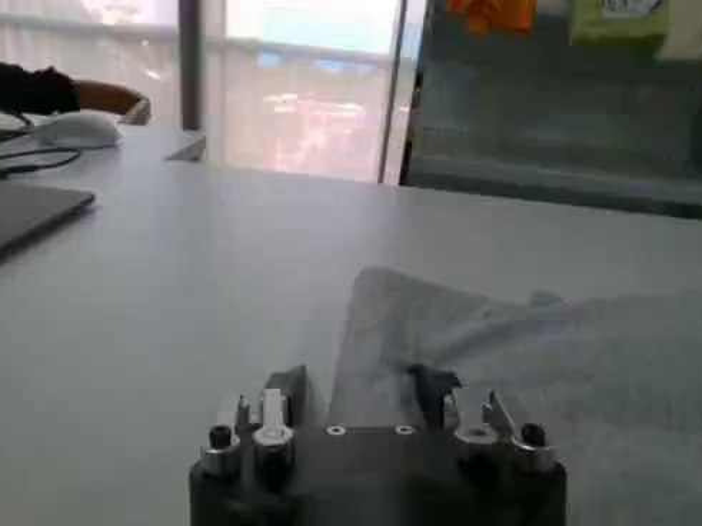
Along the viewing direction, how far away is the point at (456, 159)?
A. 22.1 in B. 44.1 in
B
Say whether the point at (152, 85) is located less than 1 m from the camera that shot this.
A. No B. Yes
A
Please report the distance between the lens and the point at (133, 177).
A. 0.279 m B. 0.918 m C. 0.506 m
C
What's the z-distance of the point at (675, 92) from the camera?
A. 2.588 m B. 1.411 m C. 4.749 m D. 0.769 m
B
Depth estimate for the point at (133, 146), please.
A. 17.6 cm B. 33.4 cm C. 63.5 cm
C
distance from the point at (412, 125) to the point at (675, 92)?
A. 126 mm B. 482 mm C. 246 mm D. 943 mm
D
